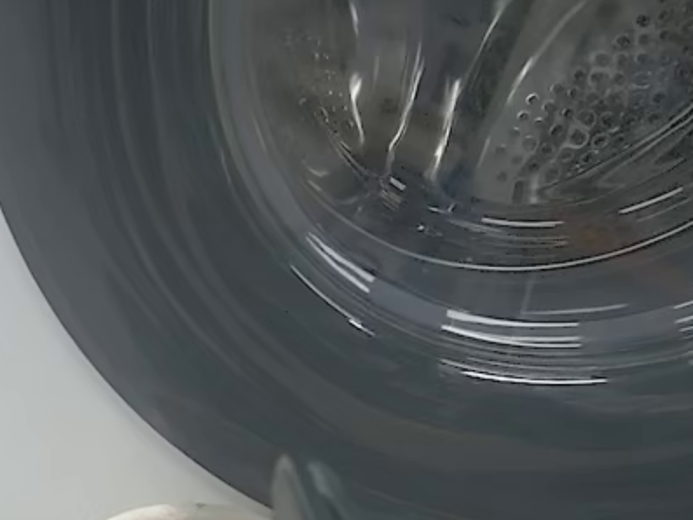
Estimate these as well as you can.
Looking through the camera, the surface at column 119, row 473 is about 457 millimetres away.
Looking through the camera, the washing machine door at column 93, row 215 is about 365 millimetres away.
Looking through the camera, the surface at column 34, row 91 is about 341 millimetres away.
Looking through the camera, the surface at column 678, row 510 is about 408 millimetres away.
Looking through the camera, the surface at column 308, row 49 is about 399 millimetres away.
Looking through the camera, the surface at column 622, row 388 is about 414 millimetres away.
